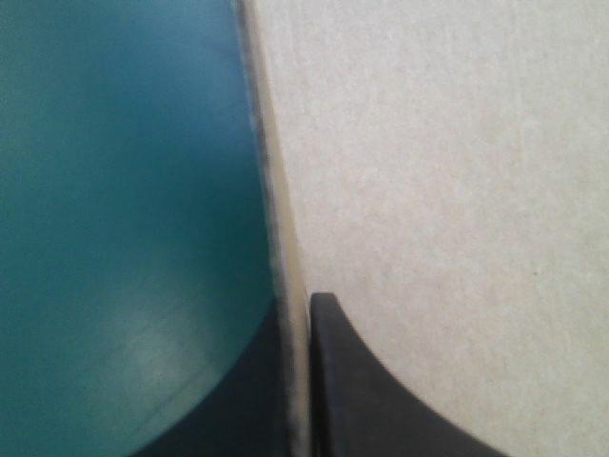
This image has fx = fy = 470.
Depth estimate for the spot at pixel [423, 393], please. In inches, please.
7.8 inches.
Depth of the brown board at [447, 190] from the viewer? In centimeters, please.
19.4 centimeters.
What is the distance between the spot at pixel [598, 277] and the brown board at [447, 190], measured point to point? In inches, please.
2.8 inches.
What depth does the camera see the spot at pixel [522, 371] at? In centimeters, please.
19.8 centimeters.
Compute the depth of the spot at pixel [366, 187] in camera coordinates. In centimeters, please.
19.3 centimeters.
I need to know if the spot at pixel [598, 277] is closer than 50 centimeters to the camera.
Yep.
